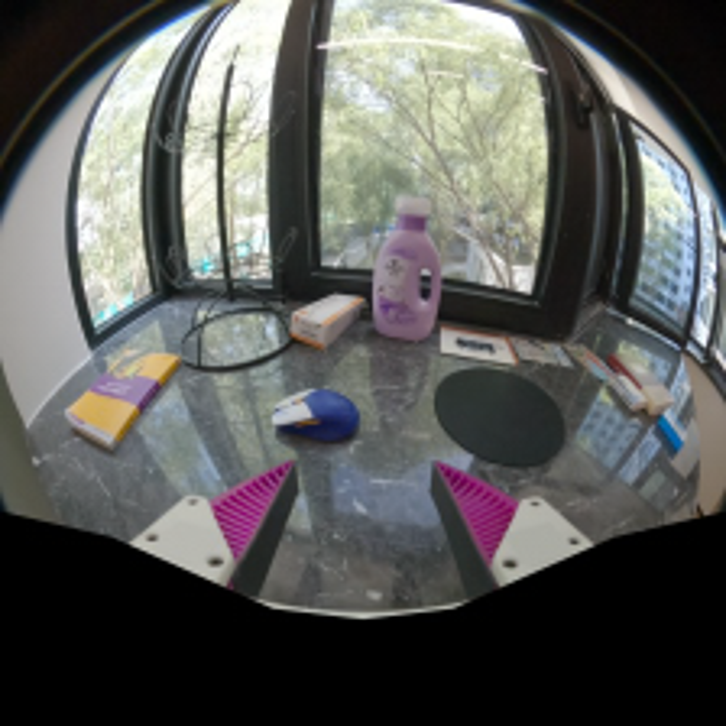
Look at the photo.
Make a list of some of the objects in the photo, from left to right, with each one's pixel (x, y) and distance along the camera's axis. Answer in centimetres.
black wire stand: [179, 270], 75.7 cm
blue computer mouse: [312, 413], 32.1 cm
white and orange box: [325, 319], 50.1 cm
purple detergent bottle: [397, 306], 51.6 cm
white card: [458, 341], 55.3 cm
black round mouse pad: [497, 416], 37.1 cm

